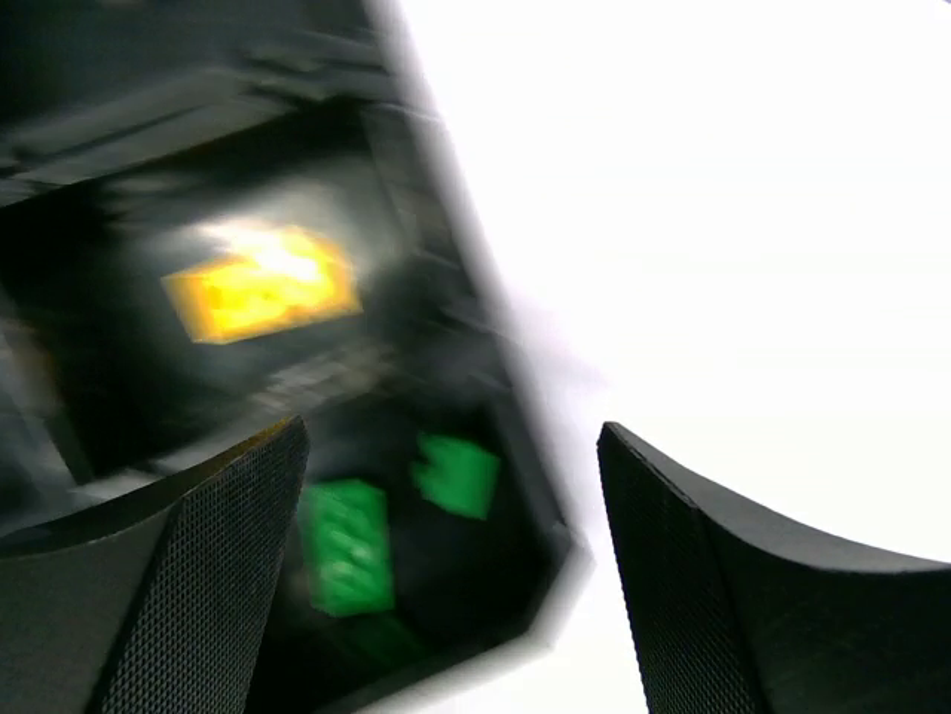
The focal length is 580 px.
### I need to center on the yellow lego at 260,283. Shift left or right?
left

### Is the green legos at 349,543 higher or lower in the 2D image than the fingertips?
lower

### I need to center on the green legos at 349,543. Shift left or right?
left

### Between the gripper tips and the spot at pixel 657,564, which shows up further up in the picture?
the gripper tips

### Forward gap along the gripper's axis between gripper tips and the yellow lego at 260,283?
4.8 in

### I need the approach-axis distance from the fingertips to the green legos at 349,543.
1.3 in

